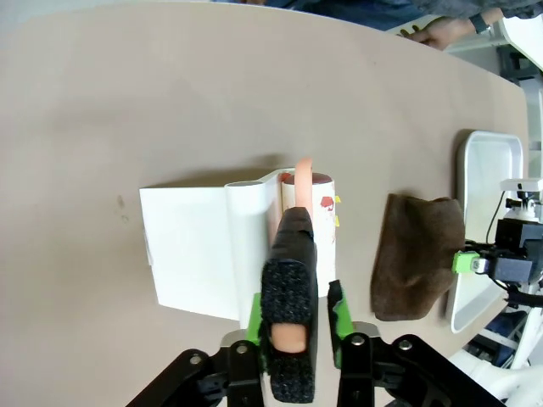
hey which is further back, point (293,357) or point (283,36)
Answer: point (283,36)
hey which is further back, point (246,255) or point (291,54)
Answer: point (291,54)
If I'm looking through this camera, how far away is point (53,108)? Give it in millimeters. Just the number.
Answer: 187
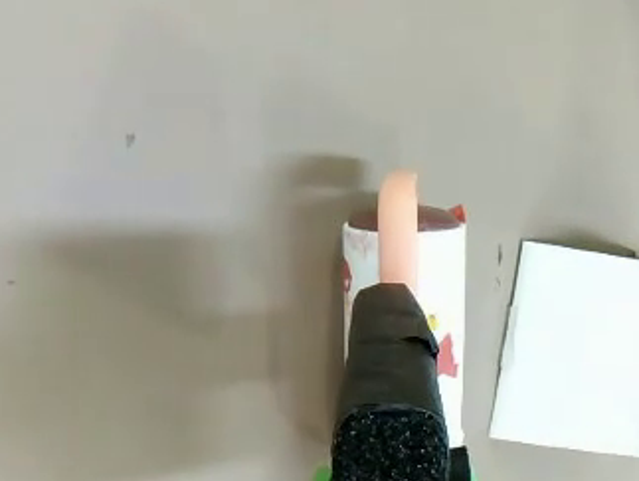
hey which is further back, point (452,288) or point (408,248)
Answer: point (452,288)
hey which is further back, point (273,472) or point (547,345)
Answer: point (547,345)
If I'm looking through this camera, how far away is point (230,133)? Give it in millimeters. Just the number.
Answer: 236
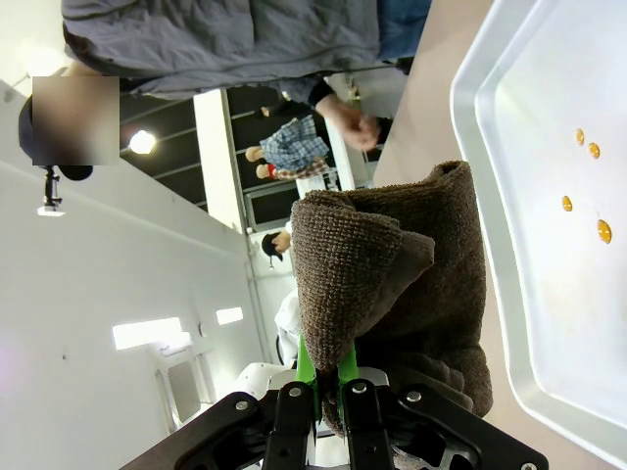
hey which is further back, point (387,161) or point (191,150)
Answer: point (191,150)
hey which is further back, point (502,130) or point (409,333)
Answer: point (502,130)
If I'm looking through this camera, how far away is point (135,259)? Give it in millimeters. Just the number.
Answer: 2701
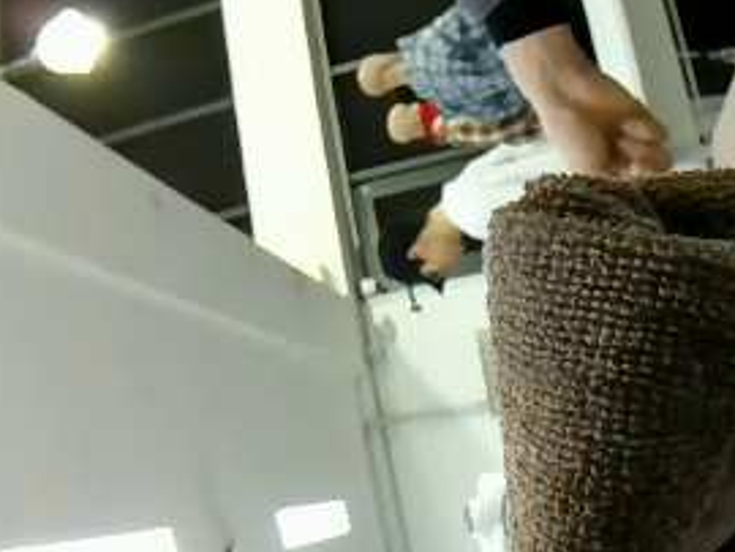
hey which is further back, point (107,357) or point (613,208)
Answer: point (107,357)
hey which is further back, point (295,371) or point (69,210)
Answer: point (295,371)
If I'm looking through this camera, how far away is point (317,39)? Give it in millimeters. Just the number.
Answer: 5772
